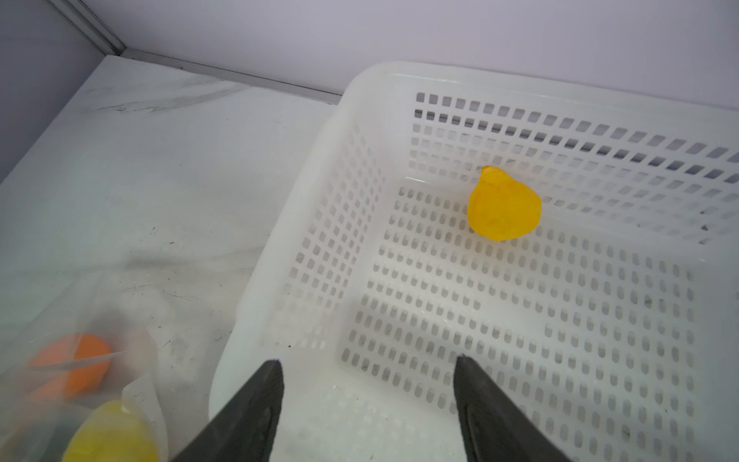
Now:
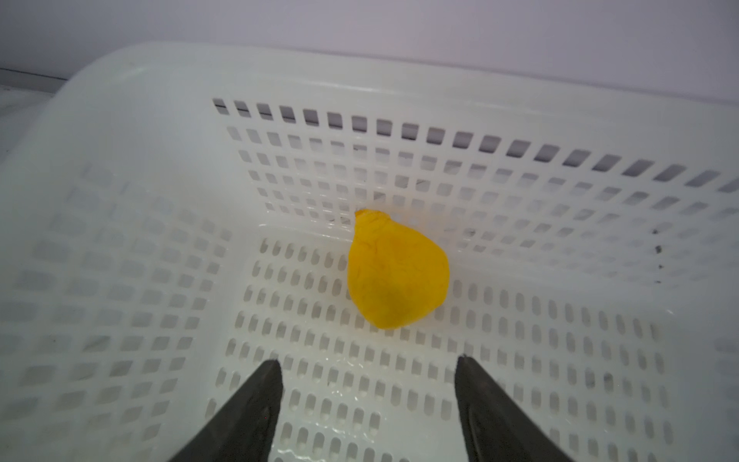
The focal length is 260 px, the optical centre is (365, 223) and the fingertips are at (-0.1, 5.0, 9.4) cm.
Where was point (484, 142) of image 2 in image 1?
[579, 125]
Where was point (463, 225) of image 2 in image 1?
[554, 182]
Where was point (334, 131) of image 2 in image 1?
[485, 114]
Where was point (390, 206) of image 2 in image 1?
[503, 166]
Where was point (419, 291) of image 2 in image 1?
[522, 216]
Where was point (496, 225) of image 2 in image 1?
[578, 185]
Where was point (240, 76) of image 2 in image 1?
[442, 81]
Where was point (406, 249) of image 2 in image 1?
[516, 190]
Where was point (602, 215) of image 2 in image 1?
[666, 185]
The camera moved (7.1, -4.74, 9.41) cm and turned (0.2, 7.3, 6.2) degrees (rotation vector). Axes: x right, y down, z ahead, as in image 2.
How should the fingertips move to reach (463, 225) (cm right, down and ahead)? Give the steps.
In image 1: (554, 182)
Lens distortion: small, but non-square pixels can throw off triangulation
Depth by eye ≈ 14.8 cm
Right of the camera = (x − centre x) × depth ÷ focal length = (463 − 365) × 14.8 ÷ 260 = 5.6 cm
Down from the camera = (y − centre y) × depth ÷ focal length = (225 − 223) × 14.8 ÷ 260 = 0.1 cm
From the fingertips = (right, down, depth) − fingertips = (5.6, 0.1, 14.8) − (-0.1, 5.0, 9.4) = (5.7, -4.9, 5.4) cm
Between the fingers? no
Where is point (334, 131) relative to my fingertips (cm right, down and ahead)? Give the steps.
In image 1: (485, 114)
Lens distortion: small
Corrected for the turn = (485, 114) rotated by (-0.2, -7.3, -6.2) degrees = (435, 110)
Shift in x = 435 − 334 = 101 px
Pixels from centre = 435 − 365 = 70 px
Depth = (focal length × move right − pixels from centre × move ahead) ÷ shift = (260 × 7.1 − 70 × 9.41) ÷ 101 = (1846 − 658.7) ÷ 101 = 1187.3 ÷ 101 = 11.8 cm
Right of the camera ≈ -1.4 cm
Down from the camera ≈ -3.9 cm
From the fingertips = (right, down, depth) − fingertips = (-1.4, -3.9, 11.8) − (-0.1, 5.0, 9.4) = (-1.3, -8.9, 2.4) cm
Between the fingers? no
